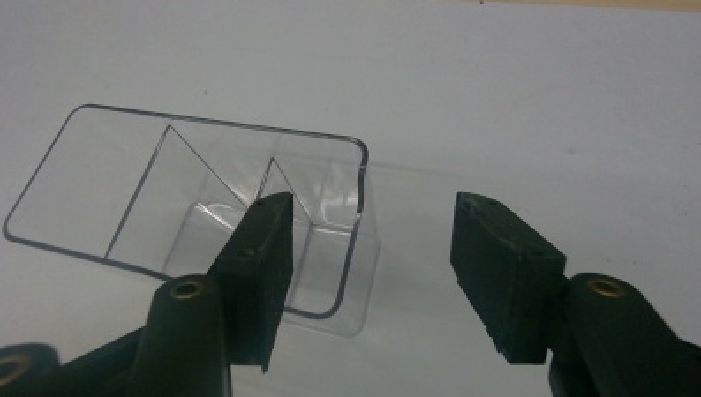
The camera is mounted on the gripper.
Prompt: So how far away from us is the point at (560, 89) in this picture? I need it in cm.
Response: 24.8 cm

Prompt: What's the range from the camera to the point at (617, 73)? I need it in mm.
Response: 248 mm

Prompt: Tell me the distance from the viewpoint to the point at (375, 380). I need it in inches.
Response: 7.6 in

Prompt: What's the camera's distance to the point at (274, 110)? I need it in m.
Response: 0.269 m

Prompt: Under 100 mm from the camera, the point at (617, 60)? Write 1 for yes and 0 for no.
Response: 0

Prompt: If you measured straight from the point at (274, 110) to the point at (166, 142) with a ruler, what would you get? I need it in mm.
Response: 81 mm

